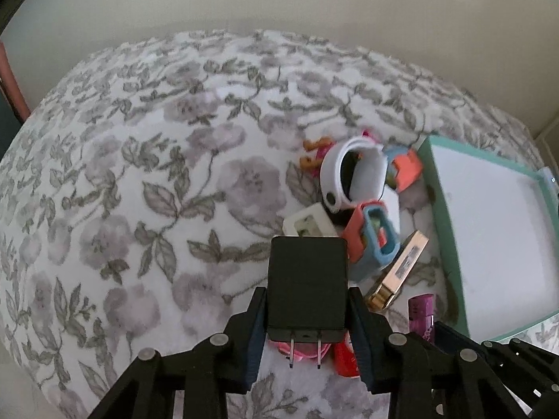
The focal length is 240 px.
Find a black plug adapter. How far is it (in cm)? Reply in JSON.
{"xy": [307, 291], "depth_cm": 11.5}
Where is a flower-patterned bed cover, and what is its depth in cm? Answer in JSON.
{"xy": [139, 198], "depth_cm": 20.5}
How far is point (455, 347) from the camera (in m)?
0.13
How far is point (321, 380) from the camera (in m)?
0.17
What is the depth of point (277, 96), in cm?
27.9
